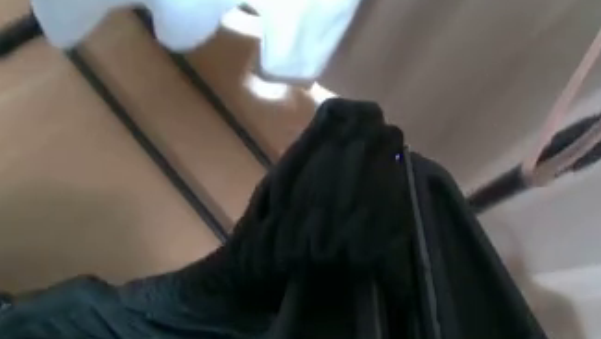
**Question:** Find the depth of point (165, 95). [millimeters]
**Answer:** 1243 mm

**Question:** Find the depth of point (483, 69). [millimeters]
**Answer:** 893 mm

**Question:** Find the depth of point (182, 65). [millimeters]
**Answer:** 1264 mm

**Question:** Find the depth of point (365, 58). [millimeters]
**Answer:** 1130 mm

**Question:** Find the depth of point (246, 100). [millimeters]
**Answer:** 1278 mm

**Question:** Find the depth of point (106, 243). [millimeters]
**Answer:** 1132 mm

